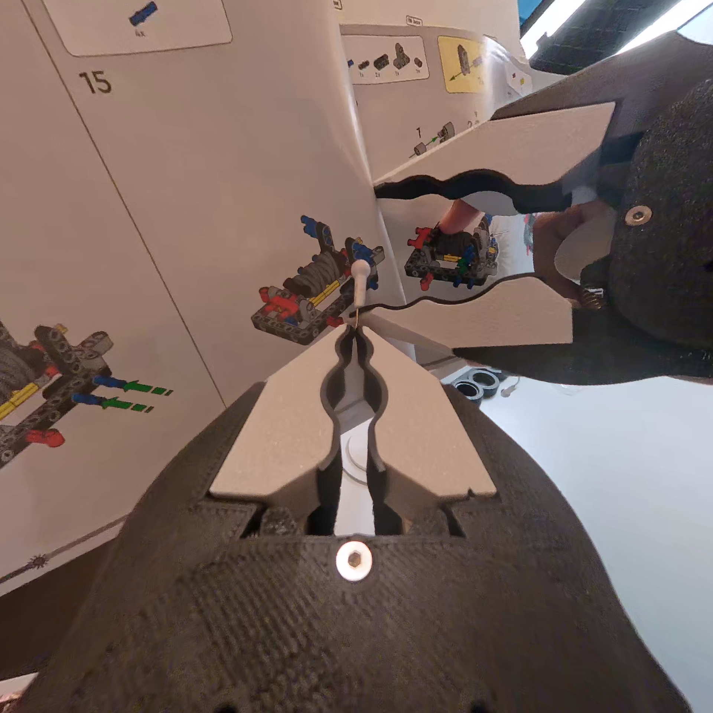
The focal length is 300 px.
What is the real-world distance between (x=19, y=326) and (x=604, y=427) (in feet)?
1.657

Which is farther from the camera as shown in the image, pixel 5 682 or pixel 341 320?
pixel 5 682

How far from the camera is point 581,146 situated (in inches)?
3.87

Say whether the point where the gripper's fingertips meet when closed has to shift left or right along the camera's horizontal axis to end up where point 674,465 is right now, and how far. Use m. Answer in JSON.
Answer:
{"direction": "right", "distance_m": 0.349}

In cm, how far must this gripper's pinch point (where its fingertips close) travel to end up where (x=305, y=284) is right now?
3.3

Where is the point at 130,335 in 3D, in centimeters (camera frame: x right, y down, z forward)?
(-9.3, -0.8, 12.3)

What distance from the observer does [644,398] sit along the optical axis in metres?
0.410

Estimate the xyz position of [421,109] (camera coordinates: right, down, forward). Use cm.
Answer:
(3.8, -14.3, 17.4)

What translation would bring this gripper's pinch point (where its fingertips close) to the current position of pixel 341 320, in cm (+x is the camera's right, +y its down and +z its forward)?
(-0.8, -0.5, 0.6)

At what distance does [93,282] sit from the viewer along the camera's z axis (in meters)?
0.099

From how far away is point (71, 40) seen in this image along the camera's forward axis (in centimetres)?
8.7

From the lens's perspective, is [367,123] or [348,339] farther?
[367,123]

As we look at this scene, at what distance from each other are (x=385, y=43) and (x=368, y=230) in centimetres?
10.1

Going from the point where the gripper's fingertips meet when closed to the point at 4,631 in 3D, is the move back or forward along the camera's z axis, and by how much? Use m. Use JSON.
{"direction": "forward", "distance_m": 0.068}

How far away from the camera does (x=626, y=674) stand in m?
0.041

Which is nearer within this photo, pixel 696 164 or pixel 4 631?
pixel 696 164

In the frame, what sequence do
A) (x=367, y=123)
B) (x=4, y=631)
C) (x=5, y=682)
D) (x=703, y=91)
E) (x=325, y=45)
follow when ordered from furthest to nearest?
(x=4, y=631) > (x=5, y=682) > (x=367, y=123) > (x=325, y=45) > (x=703, y=91)

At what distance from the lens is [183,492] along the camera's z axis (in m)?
0.064

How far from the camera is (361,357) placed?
0.129 m

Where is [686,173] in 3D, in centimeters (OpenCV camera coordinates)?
(8.9, -4.9, 8.1)

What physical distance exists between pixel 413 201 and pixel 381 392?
12.9 cm

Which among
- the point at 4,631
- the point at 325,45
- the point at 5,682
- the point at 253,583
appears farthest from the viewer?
the point at 4,631

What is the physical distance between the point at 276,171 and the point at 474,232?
13.0 centimetres

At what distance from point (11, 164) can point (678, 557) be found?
47.0 centimetres

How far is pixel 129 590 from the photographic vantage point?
0.050m

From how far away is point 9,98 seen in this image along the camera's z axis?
8.2 centimetres

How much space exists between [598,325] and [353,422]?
0.388 feet
